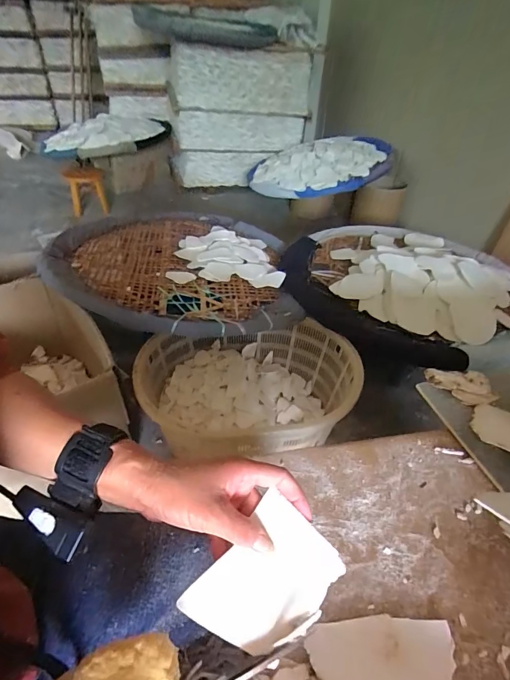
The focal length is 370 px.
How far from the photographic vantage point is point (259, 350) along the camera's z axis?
3.961 feet

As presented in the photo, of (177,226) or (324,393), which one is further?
(177,226)

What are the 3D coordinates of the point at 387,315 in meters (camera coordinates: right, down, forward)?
(0.398, -0.073, 1.116)

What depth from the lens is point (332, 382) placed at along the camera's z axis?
1176 millimetres

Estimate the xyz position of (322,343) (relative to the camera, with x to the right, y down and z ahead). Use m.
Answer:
(0.202, 0.010, 1.117)

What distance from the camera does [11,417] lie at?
11.64 inches

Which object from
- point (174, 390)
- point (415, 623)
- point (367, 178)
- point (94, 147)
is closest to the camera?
point (415, 623)

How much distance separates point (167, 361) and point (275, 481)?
841 millimetres

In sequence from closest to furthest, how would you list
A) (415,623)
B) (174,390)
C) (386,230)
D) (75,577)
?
(415,623), (75,577), (174,390), (386,230)

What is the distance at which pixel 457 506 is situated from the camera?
410 millimetres

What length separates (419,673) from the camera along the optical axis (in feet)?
0.991

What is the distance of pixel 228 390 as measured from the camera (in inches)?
42.22

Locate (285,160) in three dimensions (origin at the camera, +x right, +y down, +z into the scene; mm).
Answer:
(200, -1189, 2454)

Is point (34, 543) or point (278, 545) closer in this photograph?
point (278, 545)

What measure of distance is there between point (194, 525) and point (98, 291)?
956mm

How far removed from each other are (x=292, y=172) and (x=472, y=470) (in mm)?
2280

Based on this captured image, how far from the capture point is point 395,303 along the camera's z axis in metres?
1.110

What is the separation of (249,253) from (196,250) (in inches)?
7.77

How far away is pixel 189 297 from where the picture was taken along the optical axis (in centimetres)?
114.3

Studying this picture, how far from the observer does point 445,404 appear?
0.505m

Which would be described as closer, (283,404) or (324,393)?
(283,404)

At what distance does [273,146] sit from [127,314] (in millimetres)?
2145

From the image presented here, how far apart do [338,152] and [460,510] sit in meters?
2.121
